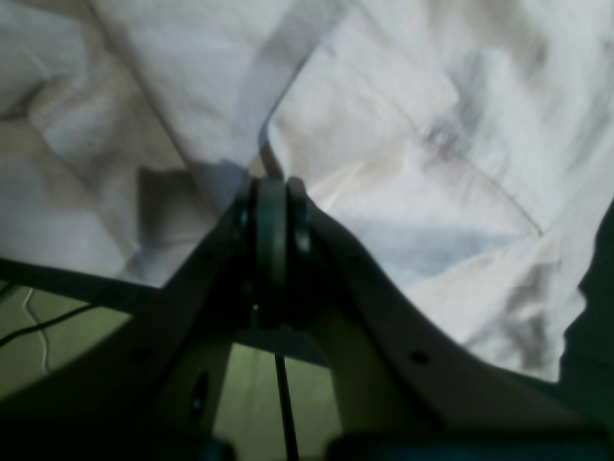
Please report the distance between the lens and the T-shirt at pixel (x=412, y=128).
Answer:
6.0 inches
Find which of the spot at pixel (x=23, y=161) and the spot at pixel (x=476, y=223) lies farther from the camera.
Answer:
the spot at pixel (x=476, y=223)
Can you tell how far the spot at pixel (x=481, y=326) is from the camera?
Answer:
8.3 inches
